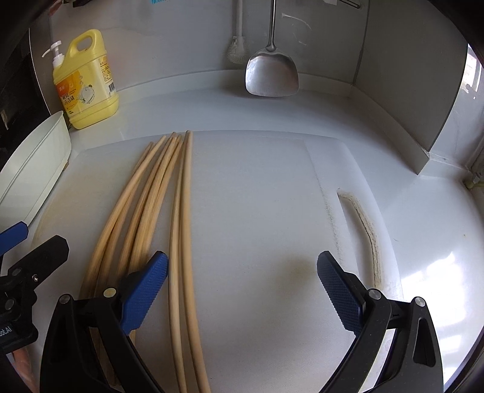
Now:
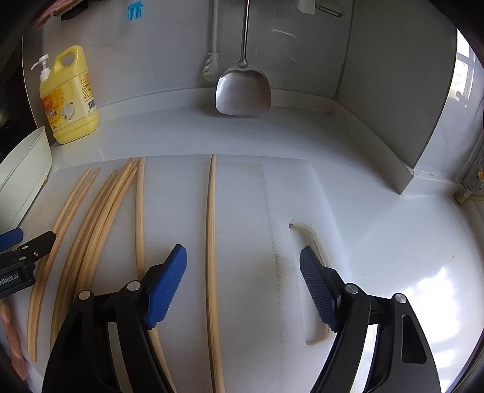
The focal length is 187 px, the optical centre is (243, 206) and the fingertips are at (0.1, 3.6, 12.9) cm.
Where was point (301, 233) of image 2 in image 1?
[344, 201]
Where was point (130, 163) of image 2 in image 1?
[174, 136]
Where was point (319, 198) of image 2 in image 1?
[356, 171]
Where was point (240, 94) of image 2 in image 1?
[269, 77]
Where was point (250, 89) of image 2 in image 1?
[279, 72]
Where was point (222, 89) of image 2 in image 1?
[251, 71]
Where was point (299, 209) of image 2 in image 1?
[342, 179]
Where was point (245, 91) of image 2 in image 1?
[274, 74]
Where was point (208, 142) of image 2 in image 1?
[241, 121]
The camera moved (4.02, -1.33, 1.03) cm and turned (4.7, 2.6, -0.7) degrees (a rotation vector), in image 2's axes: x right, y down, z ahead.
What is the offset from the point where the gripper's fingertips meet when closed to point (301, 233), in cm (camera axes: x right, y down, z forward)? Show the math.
In image 1: (344, 201)
Lens distortion: too large to triangulate
Depth by eye ~ 14.3 cm
Right of the camera ~ 4.6 cm
Down from the camera ~ 2.1 cm
Offset = (right, down, depth) - fingertips = (4.6, 2.1, 14.3) - (0.1, 3.6, 12.9) = (4.5, -1.5, 1.4) cm
If I closed now, would that point be between the fingertips? no
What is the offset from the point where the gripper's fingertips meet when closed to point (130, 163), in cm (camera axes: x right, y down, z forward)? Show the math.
In image 1: (174, 136)
Lens distortion: too large to triangulate
Depth by eye ~ 17.4 cm
Right of the camera ~ -12.4 cm
Down from the camera ~ -4.8 cm
Offset = (right, down, depth) - fingertips = (-12.4, -4.8, 17.4) - (0.1, 3.6, 12.9) = (-12.5, -8.4, 4.5) cm
If I closed now, would that point be between the fingertips? no
